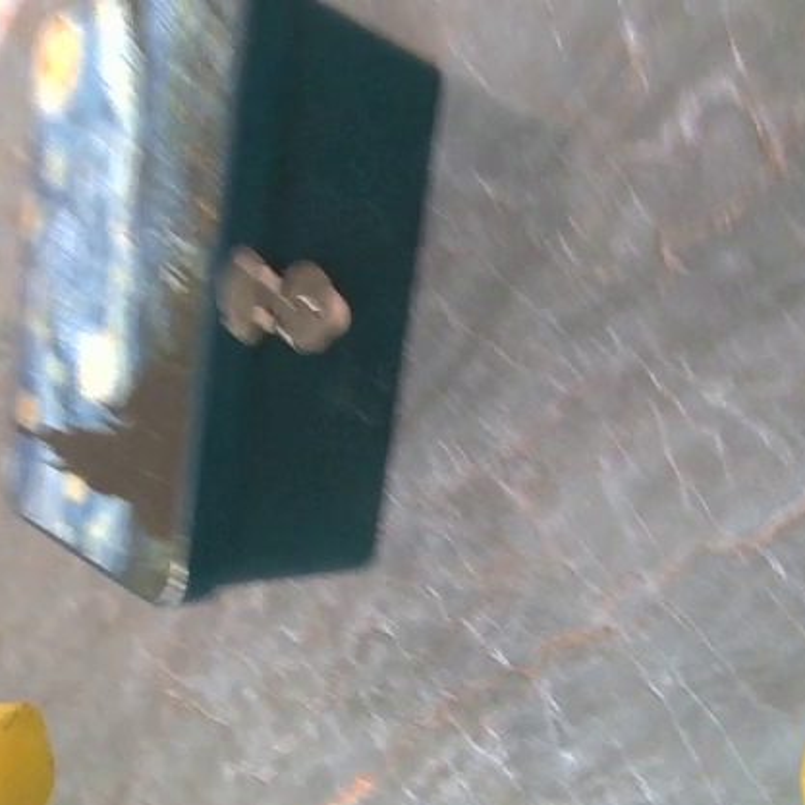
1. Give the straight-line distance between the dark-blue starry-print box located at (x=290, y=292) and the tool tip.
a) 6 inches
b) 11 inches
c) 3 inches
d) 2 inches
a
